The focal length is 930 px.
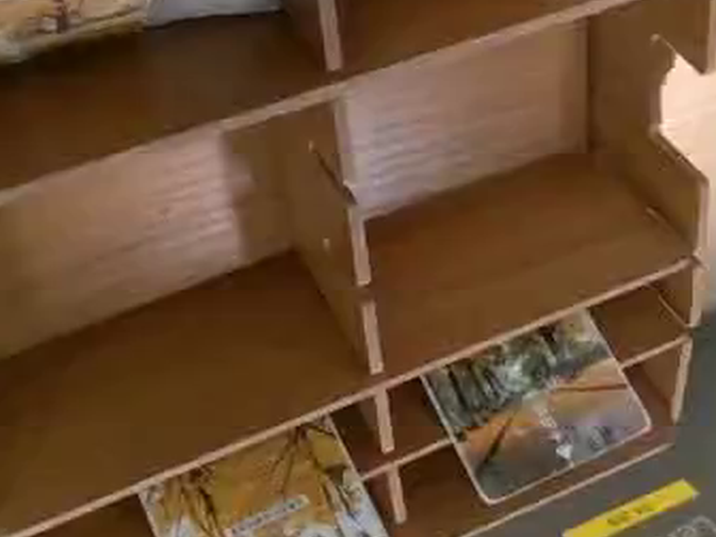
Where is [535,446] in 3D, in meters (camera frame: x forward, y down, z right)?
(0.243, 0.048, 0.047)

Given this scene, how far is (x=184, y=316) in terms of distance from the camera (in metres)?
0.244

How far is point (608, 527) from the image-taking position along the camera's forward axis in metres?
0.417

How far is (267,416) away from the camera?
0.222m

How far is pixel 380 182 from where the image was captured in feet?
0.844

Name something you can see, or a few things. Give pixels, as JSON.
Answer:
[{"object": "box", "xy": [324, 209]}]

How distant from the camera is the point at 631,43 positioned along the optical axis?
0.252 meters

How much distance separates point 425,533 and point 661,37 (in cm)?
14.5

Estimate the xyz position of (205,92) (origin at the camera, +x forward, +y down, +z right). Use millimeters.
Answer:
(193, -35, -31)

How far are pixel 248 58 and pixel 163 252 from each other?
0.063m

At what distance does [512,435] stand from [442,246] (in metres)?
0.055

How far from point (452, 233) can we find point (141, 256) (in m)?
0.085

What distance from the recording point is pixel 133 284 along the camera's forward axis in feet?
0.795

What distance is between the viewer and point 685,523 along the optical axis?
1.357 ft

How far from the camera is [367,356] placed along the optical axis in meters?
0.225

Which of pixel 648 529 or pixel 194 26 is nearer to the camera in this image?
pixel 194 26

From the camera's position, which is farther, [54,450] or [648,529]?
[648,529]
